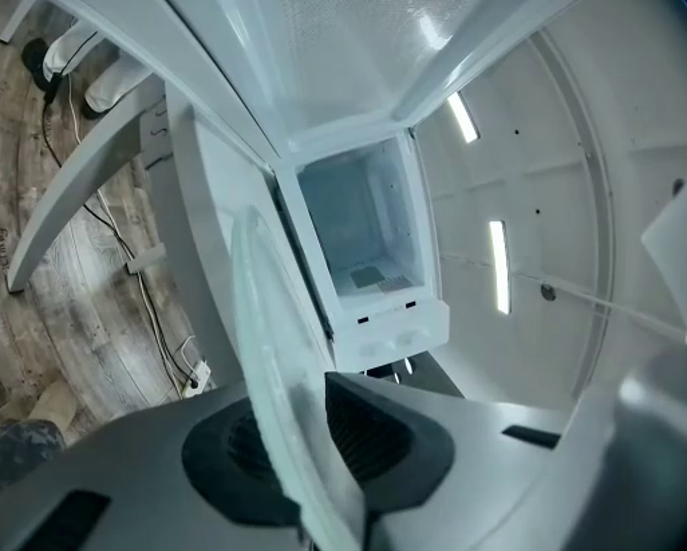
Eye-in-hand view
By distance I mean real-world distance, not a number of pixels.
d(the spot at (157, 250), the spot at (445, 376)) - 4192 millimeters
the spot at (445, 376) range from camera - 3308 millimeters
depth reading for the spot at (157, 250) - 572 millimeters
the spot at (138, 389) camera distance - 455 millimeters
the spot at (239, 170) distance from viewpoint - 173 millimeters
extra depth of the spot at (454, 137) over the spot at (346, 338) - 2664 millimeters
depth of the spot at (261, 164) - 251 millimeters
